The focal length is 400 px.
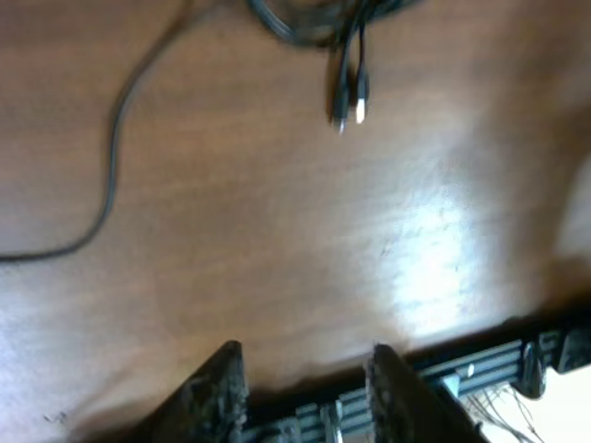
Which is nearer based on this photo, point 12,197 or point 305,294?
point 12,197

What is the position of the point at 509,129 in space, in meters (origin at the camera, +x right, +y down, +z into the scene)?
(0.180, -0.077, 0.326)

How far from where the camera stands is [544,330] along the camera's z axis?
0.421m

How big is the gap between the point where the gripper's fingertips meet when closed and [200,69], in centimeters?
21.4

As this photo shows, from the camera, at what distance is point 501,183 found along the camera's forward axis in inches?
13.64

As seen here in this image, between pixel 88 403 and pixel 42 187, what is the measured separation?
183 mm

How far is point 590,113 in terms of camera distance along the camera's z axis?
34.0 centimetres

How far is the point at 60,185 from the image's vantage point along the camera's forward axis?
0.260 m

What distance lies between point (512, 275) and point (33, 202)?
0.416 meters

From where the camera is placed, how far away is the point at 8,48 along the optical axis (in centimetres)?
22.6

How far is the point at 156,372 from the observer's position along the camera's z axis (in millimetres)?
334

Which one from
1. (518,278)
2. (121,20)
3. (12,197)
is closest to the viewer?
(121,20)

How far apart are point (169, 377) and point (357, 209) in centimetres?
21.0

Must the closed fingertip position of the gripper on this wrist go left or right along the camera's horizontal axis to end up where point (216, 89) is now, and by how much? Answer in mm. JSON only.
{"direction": "left", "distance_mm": 55}

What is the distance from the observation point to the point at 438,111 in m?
0.304

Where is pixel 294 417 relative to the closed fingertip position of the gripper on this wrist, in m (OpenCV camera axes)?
(-0.004, 0.148, 0.274)

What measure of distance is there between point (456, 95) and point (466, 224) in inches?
4.62

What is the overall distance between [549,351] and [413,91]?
0.341 meters

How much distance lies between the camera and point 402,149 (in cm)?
30.9

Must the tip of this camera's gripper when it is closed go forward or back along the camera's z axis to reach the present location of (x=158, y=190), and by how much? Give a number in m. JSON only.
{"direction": "forward", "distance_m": 0.182}

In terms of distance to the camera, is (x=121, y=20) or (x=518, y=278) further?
(x=518, y=278)

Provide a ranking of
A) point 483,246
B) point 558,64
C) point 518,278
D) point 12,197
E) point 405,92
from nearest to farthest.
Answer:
1. point 12,197
2. point 405,92
3. point 558,64
4. point 483,246
5. point 518,278

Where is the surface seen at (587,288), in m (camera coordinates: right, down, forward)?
(0.334, 0.077, 0.436)

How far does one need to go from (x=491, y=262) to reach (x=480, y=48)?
200 millimetres

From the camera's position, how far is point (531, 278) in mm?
405

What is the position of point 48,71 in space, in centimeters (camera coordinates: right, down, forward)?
(-14.1, -8.6, 23.5)
